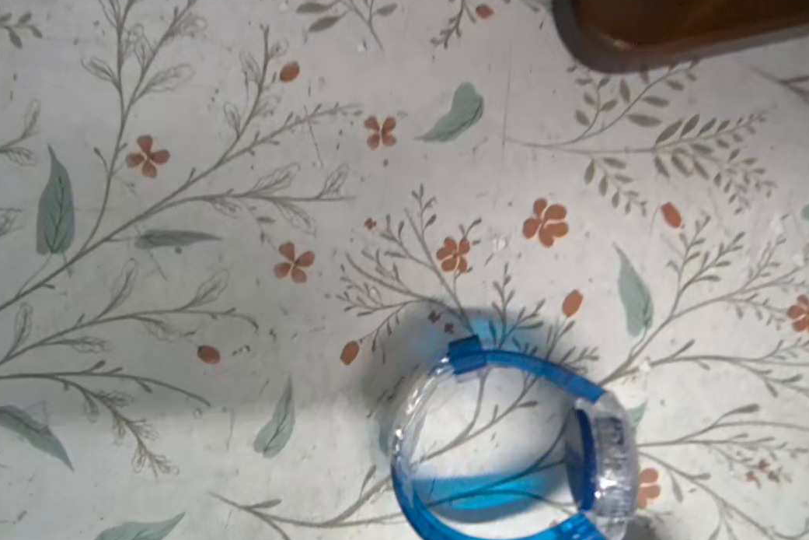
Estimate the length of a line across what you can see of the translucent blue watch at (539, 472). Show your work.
True span ≈ 7.3 cm
Endpoints: (392, 425), (635, 504)
Span in the image = sqrt((635 - 392)^2 + (504 - 425)^2) = 256 px
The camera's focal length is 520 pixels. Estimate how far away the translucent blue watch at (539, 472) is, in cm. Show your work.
Depth = focal length * true span / span in the image = 520 * 7.3 / 256 = 14.8 cm
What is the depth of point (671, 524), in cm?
18.9
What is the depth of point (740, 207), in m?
0.195
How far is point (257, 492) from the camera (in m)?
0.181
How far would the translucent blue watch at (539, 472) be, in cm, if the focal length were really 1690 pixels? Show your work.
Depth = focal length * true span / span in the image = 1690 * 7.3 / 256 = 48.2 cm
